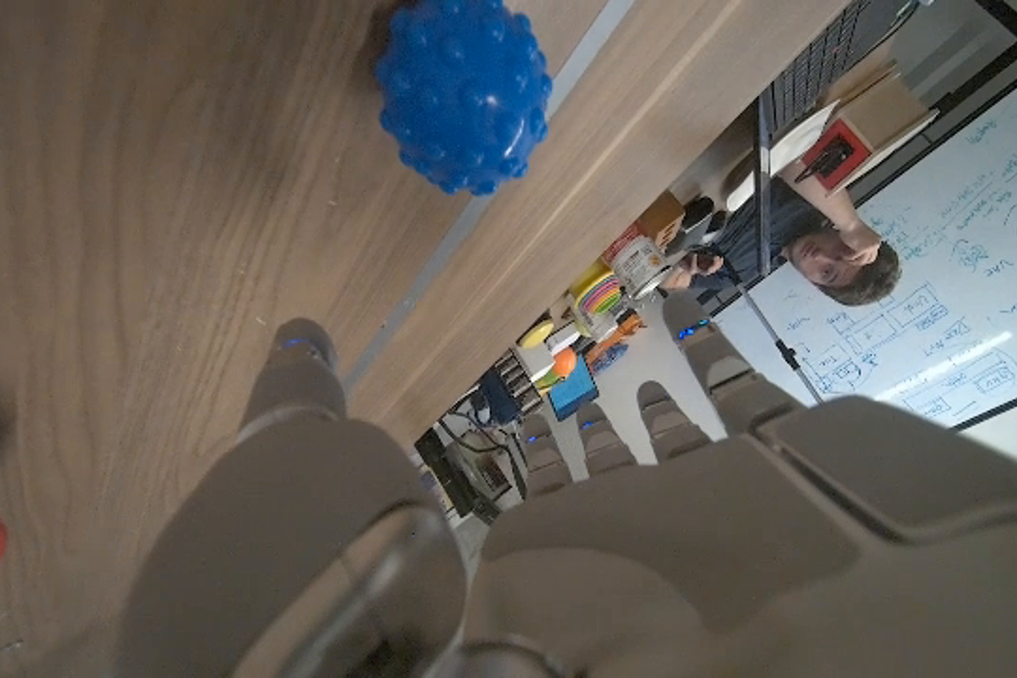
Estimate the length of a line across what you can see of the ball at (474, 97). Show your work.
Real span ≈ 5.6 cm
Edges: (381, 97), (548, 97)
Apparent span = 548 - 381 = 167 px
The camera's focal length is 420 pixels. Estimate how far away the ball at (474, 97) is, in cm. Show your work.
Distance from the camera = focal length * real span / apparent span = 420 * 5.6 / 167 = 14.1 cm
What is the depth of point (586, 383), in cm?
182.8
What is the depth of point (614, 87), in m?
0.253
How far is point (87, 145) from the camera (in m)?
0.125
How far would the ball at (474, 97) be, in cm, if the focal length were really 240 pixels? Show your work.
Distance from the camera = focal length * real span / apparent span = 240 * 5.6 / 167 = 8.0 cm
